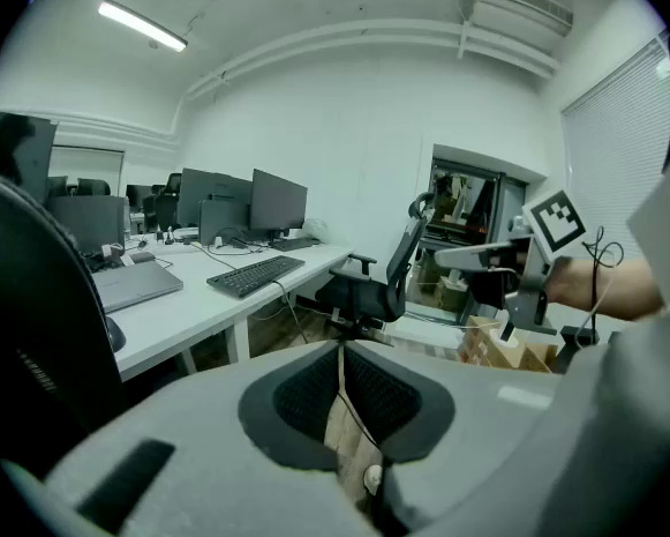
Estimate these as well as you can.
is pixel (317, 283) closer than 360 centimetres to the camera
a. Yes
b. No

a

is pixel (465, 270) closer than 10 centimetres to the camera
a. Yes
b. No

b

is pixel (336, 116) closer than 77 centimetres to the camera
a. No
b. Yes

a

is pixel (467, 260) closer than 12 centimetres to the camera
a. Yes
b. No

b

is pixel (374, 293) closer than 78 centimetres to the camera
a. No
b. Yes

a

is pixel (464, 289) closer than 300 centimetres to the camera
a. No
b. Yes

b

